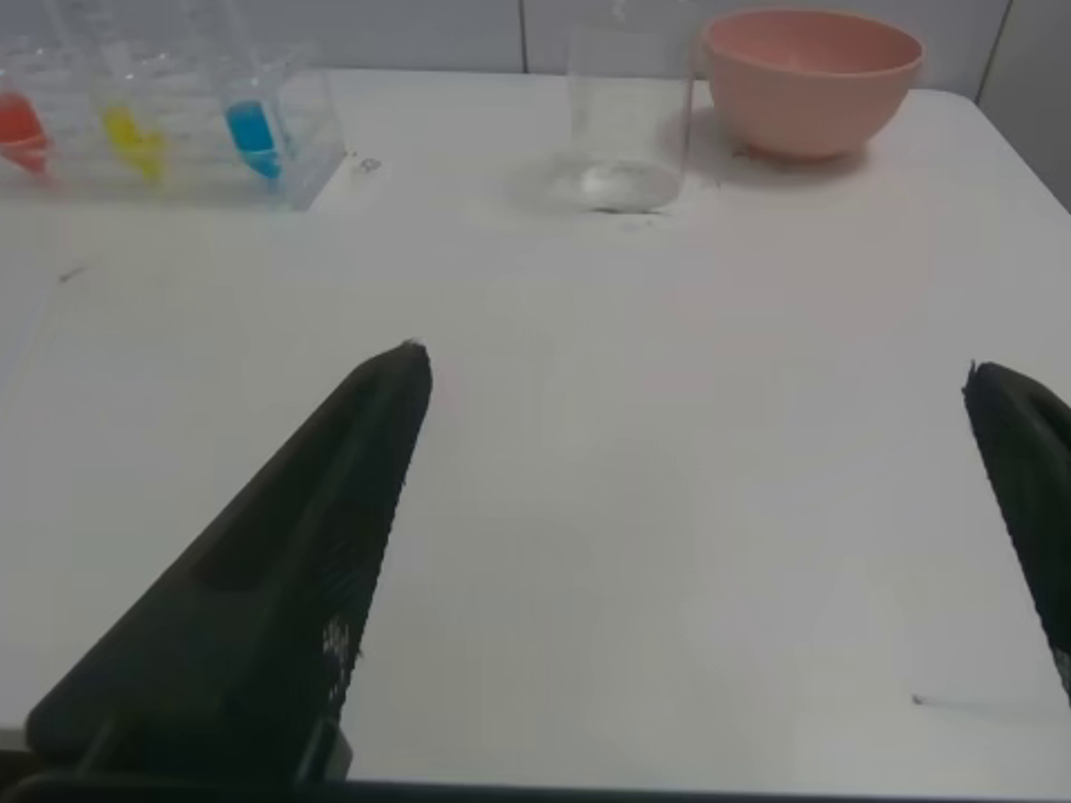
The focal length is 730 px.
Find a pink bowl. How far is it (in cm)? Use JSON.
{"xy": [804, 108], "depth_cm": 45.0}
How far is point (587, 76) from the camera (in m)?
0.421
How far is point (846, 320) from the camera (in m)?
0.374
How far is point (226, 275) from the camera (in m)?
0.394
